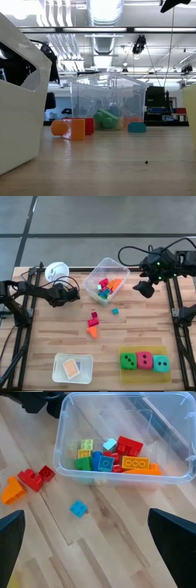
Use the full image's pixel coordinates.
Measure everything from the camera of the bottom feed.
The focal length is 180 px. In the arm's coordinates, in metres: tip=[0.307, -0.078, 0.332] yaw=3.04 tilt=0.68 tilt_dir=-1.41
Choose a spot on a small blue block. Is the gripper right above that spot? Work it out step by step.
Small blue block: pixel (78, 508)
Spot straight below the gripper: (106, 537)
Error right in the image ~ -0.066 m
Error up in the image ~ 0.068 m
Image right, in the arm's axes = (cos(yaw), sin(yaw)) = (cos(3.04), sin(3.04)) = (-0.995, 0.101)
Image up, in the arm's axes = (-sin(yaw), cos(yaw)) = (-0.101, -0.995)
Move = error right * image right + error up * image up = -0.066 * (-0.995, 0.101) + 0.068 * (-0.101, -0.995) = (0.059, -0.074) m
Goal = tip + move = (0.307, -0.078) + (0.059, -0.074) = (0.366, -0.152) m
Distance to move = sqrt(0.059**2 + (-0.074)**2) = 0.095 m
Lined up (within 0.02 m)? 0.095 >= 0.02, so no
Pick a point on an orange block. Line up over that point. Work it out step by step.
Orange block: pixel (12, 490)
Spot straight below the gripper: (106, 537)
Error right in the image ~ -0.238 m
Error up in the image ~ 0.119 m
Image right, in the arm's axes = (cos(yaw), sin(yaw)) = (cos(3.04), sin(3.04)) = (-0.995, 0.101)
Image up, in the arm's axes = (-sin(yaw), cos(yaw)) = (-0.101, -0.995)
Move = error right * image right + error up * image up = -0.238 * (-0.995, 0.101) + 0.119 * (-0.101, -0.995) = (0.225, -0.142) m
Goal = tip + move = (0.307, -0.078) + (0.225, -0.142) = (0.532, -0.220) m
Distance to move = sqrt(0.225**2 + (-0.142)**2) = 0.266 m
Lined up before the move (within 0.02 m)? 0.266 >= 0.02, so no
